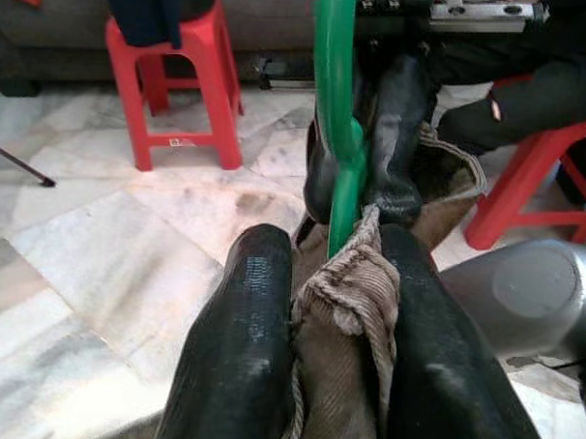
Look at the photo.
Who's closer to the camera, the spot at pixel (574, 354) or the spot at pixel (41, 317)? the spot at pixel (574, 354)
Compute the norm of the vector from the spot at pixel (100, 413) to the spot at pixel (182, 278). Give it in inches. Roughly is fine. 13in
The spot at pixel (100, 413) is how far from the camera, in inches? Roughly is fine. 31in
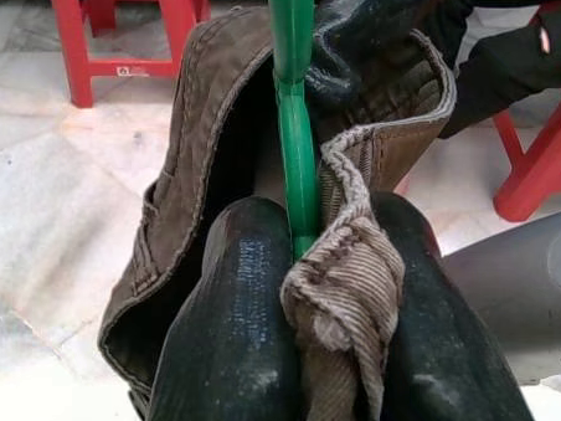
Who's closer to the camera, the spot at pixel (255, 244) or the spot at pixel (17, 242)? the spot at pixel (255, 244)
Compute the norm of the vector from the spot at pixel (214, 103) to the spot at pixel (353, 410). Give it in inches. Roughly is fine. 3in
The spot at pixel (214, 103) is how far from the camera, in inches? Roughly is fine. 4in
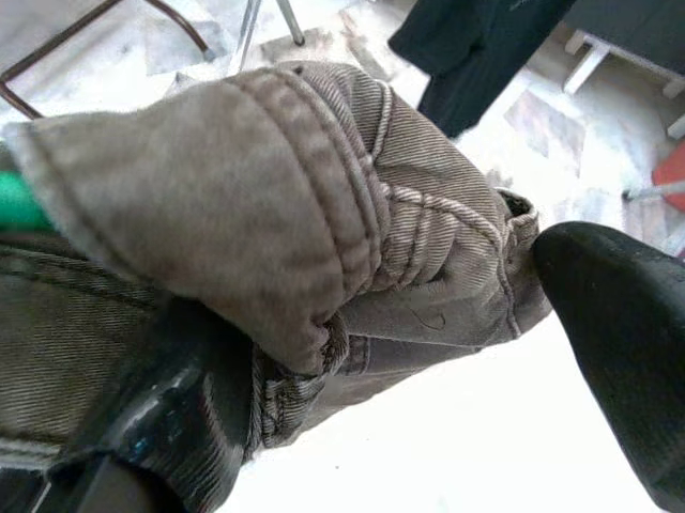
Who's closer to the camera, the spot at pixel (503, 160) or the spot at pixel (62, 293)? the spot at pixel (62, 293)
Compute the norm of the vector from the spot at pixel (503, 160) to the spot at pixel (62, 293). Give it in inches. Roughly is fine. 47in
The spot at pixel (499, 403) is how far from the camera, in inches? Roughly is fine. 34in
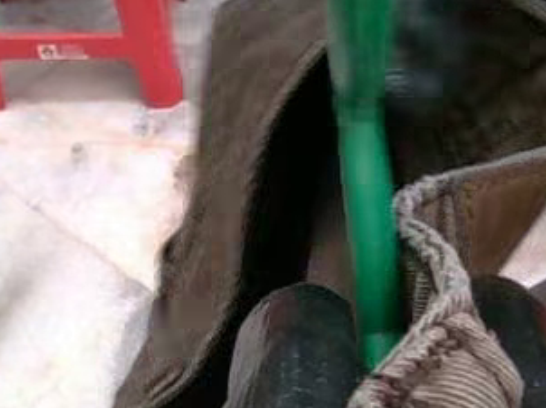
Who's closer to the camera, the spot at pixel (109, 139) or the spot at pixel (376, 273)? the spot at pixel (376, 273)
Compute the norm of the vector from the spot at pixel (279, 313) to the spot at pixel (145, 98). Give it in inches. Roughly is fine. 47in
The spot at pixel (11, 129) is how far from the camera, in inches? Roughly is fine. 47in
